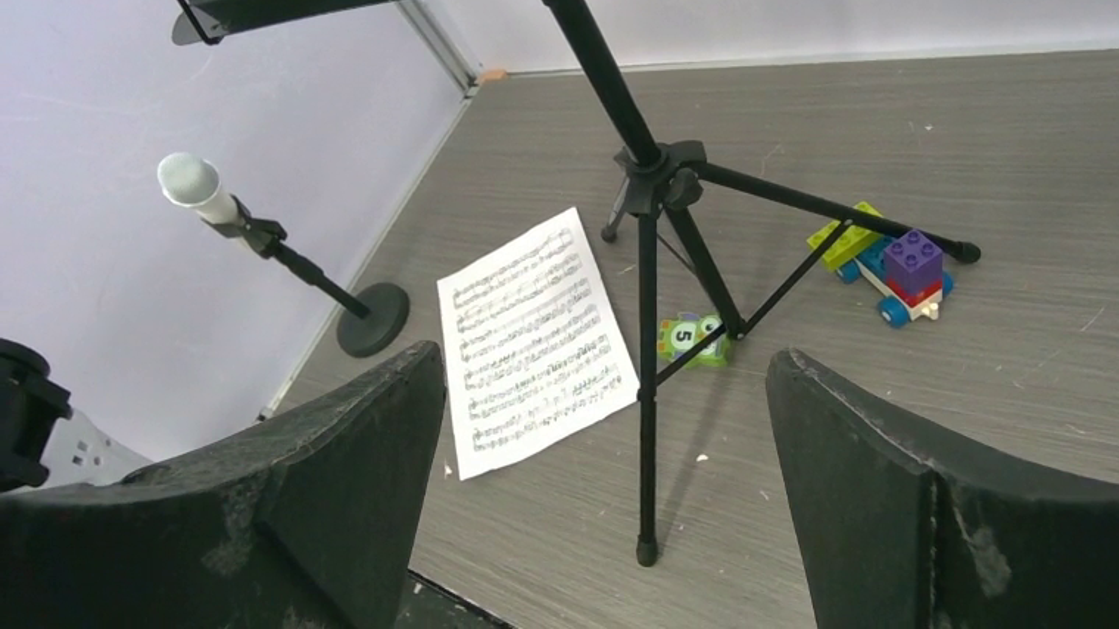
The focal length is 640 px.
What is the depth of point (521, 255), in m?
0.809
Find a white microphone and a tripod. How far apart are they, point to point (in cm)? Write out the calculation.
White microphone: pixel (189, 176), depth: about 58.2 cm
Tripod: pixel (664, 168), depth: about 42.3 cm
Difference in the image plane: about 42.7 cm
Depth difference = 58.2 - 42.3 = 15.9 cm
Distance = sqrt(difference in the image plane^2 + depth difference^2) = sqrt(42.7^2 + 15.9^2) = 45.6 cm
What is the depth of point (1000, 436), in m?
0.489
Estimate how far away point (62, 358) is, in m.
0.711
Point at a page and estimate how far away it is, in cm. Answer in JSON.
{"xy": [539, 364], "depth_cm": 70.4}
